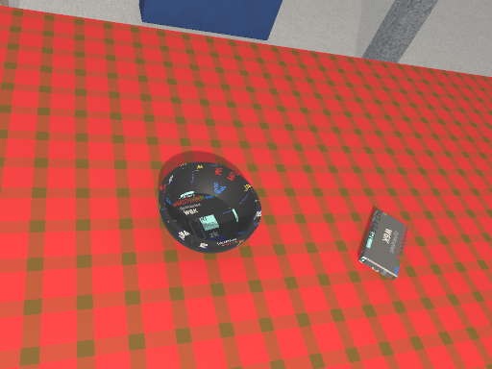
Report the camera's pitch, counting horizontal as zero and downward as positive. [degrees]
45°

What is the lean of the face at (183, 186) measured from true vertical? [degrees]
27°

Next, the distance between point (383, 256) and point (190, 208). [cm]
15.3 centimetres

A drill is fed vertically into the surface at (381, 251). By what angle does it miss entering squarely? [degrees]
0°

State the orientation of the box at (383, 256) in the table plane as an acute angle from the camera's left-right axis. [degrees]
64°

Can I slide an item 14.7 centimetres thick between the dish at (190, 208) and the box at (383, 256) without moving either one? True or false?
false

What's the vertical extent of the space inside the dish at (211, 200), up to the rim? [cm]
2.2 centimetres

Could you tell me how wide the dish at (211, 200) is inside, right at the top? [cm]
6.4 centimetres

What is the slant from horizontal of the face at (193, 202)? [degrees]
0°

